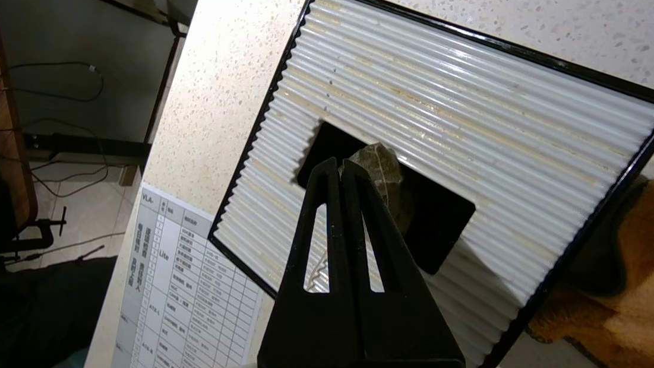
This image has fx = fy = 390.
- the point at x=88, y=124 depth value: 1.56 metres.
- closest to lens, the point at x=189, y=3 or the point at x=83, y=100: The point at x=189, y=3.
- shallower of the point at x=269, y=155 and the point at x=582, y=30: The point at x=269, y=155.
- depth reading for the point at x=32, y=120: 1.38 metres.
- the point at x=189, y=3 ↔ the point at x=88, y=124 distance: 0.70 metres.
- the point at x=582, y=30 to the point at x=80, y=52 straight line: 1.65 metres.
- camera depth of the point at x=80, y=52: 1.42 metres.
